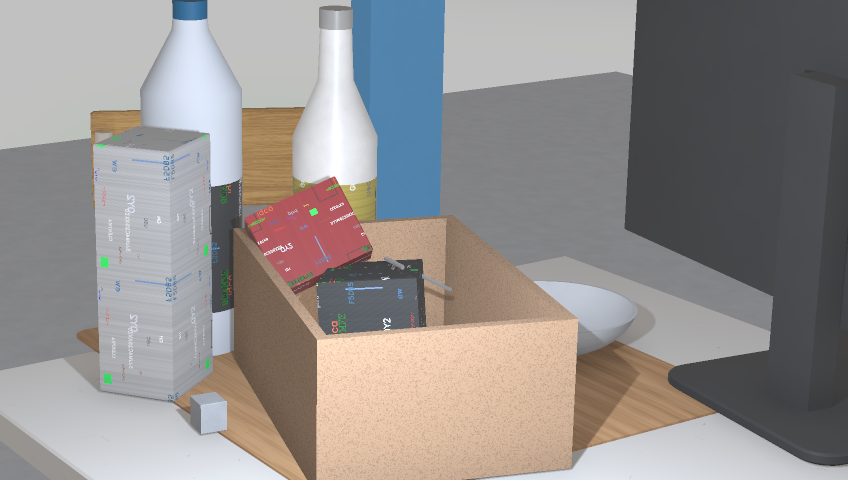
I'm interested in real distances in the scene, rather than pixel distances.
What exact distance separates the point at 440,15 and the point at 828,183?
108.77 inches

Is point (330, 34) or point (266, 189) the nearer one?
point (330, 34)

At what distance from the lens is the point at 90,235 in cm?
520.9

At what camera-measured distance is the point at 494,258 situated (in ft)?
4.849

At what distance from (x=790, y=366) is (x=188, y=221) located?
509 millimetres

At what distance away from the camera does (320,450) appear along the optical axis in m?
1.298

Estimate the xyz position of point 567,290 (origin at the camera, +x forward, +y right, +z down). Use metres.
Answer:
(1.694, 0.136, 0.048)

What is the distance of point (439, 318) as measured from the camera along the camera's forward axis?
1.620 metres

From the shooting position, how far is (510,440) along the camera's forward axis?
1.342 m

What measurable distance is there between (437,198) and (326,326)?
2.835m

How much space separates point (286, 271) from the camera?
149.1 cm

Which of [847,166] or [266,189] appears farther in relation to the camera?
[266,189]

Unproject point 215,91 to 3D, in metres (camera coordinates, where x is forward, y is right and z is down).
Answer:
(1.528, -0.178, -0.127)

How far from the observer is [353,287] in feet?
4.615

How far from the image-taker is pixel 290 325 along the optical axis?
135.4cm

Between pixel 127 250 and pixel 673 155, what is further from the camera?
pixel 673 155

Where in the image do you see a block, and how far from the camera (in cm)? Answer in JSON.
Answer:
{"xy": [208, 413], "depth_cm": 141.1}

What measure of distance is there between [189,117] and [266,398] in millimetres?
253
